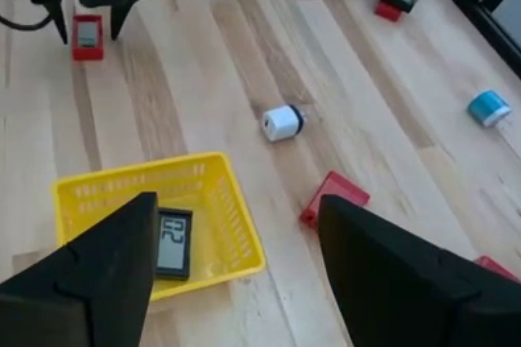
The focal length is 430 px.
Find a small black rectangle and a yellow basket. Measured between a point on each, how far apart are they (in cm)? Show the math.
Small black rectangle: at (174, 228), depth ~ 37.6 cm
Yellow basket: at (191, 180), depth ~ 40.3 cm
Offset in the image plane ~ 4.3 cm
Depth offset = 40.3 - 37.6 = 2.7 cm
Straight-line distance = sqrt(offset in the image plane**2 + depth offset**2) = sqrt(4.3**2 + 2.7**2) = 5.1 cm
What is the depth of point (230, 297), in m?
0.37
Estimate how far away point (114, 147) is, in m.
0.44
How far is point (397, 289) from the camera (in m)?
0.07
